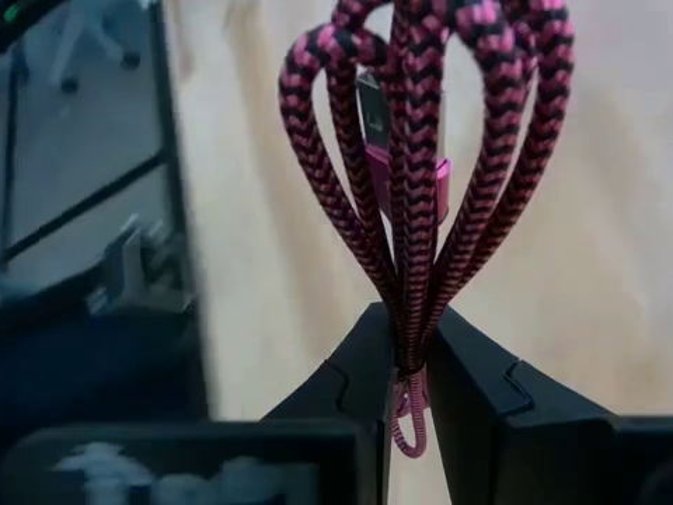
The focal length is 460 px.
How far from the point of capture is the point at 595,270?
20.2 centimetres

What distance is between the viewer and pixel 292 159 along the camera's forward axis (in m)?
0.310

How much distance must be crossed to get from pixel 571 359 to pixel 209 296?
22.1cm

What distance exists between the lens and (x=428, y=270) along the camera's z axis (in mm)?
81

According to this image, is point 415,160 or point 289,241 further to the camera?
point 289,241

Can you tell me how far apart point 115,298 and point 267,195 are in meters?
0.110

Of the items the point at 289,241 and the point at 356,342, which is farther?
the point at 289,241

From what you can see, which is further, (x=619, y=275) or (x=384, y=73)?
(x=619, y=275)

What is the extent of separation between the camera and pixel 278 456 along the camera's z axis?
3.4cm

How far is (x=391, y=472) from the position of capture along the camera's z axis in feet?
0.724

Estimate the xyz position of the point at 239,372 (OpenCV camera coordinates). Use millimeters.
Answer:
(-58, 72, 281)

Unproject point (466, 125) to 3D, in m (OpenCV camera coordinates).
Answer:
(0.074, -0.073, 0.255)

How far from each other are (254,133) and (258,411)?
19.0 cm

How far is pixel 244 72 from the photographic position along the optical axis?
0.360m

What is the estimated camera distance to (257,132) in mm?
333

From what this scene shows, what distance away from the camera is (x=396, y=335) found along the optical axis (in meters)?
0.088

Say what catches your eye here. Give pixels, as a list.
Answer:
- coiled pink braided USB cable (421,169)

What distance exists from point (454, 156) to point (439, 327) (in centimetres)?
18.5
